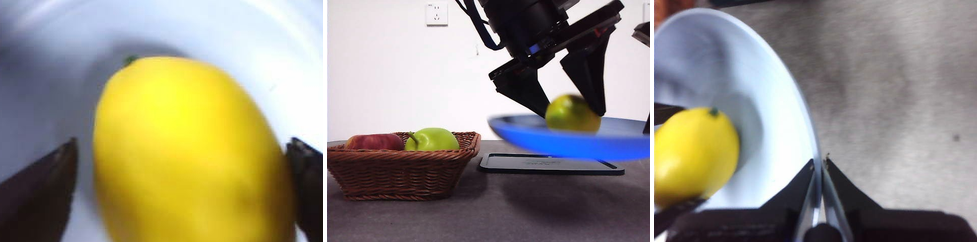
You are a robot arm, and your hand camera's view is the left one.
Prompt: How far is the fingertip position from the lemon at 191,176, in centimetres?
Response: 2.4 centimetres

